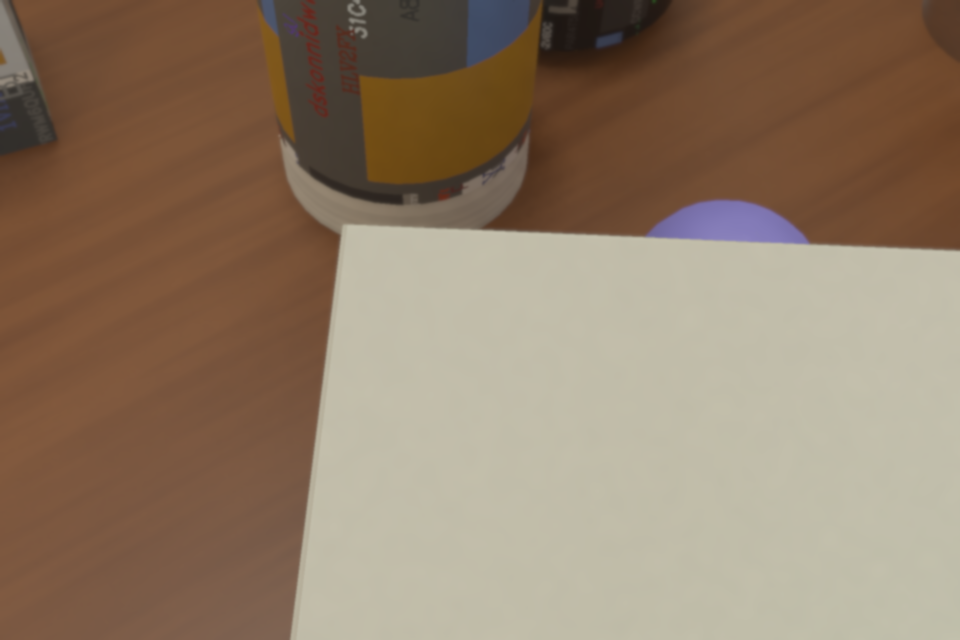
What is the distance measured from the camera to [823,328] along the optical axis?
0.16m

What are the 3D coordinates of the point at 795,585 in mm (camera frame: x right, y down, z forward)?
(38, 32, 137)

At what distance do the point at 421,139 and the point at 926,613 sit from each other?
0.428 ft

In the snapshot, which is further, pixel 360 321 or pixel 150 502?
pixel 150 502

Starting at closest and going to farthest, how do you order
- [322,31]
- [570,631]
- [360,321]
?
[570,631] → [360,321] → [322,31]

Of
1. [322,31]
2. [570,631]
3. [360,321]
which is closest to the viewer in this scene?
[570,631]

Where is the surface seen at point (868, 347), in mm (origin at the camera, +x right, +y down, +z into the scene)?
(54, 4, 157)

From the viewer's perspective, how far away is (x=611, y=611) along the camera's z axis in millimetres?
135

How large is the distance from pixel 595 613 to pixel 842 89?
0.19 m

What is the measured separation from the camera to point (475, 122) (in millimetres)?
225

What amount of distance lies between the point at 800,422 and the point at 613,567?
33mm

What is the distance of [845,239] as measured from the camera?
0.26 metres

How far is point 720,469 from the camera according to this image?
146 millimetres

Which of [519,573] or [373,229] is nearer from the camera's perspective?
[519,573]

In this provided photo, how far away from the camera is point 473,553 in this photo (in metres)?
0.14

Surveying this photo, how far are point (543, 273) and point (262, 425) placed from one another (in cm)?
8.8

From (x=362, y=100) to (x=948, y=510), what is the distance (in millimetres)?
127

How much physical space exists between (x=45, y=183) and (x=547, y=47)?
12.4cm

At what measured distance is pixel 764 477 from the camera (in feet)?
0.48

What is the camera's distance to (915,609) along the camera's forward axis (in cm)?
13.6

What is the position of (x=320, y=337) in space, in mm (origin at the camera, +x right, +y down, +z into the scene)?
(-34, 4, 239)

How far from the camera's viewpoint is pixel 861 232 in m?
0.26
